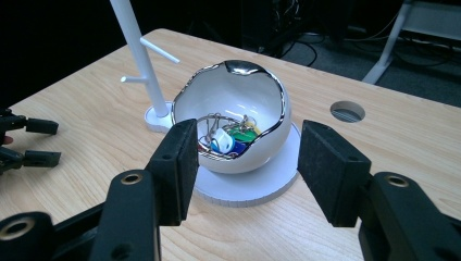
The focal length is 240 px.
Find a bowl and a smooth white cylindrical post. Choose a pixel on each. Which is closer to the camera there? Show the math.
Bowl: pixel (233, 96), depth ≈ 32.4 cm
Smooth white cylindrical post: pixel (135, 46), depth ≈ 29.3 cm
Compare the depths: 29.3 < 32.4
Closer to the camera: smooth white cylindrical post
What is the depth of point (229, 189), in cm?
27.4
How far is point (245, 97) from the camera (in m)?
0.321
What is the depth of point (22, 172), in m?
0.348
